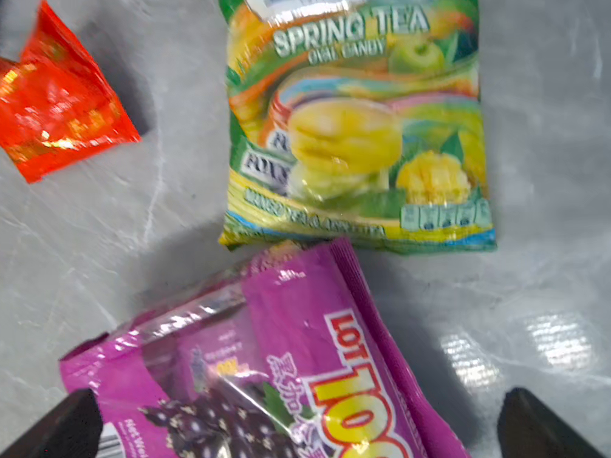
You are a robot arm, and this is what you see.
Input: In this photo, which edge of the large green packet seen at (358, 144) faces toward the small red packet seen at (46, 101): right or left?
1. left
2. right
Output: 1.
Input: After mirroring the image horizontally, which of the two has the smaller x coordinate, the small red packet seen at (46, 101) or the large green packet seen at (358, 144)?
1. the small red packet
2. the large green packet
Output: 2.
